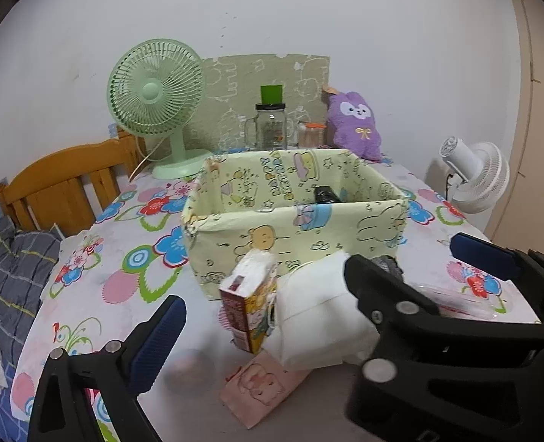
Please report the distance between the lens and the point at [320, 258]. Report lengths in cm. 20 cm
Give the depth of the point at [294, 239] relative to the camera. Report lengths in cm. 18 cm
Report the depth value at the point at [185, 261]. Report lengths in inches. 11 in
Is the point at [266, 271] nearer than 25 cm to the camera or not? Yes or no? Yes
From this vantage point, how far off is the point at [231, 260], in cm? 18 cm
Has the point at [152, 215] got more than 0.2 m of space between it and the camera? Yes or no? Yes
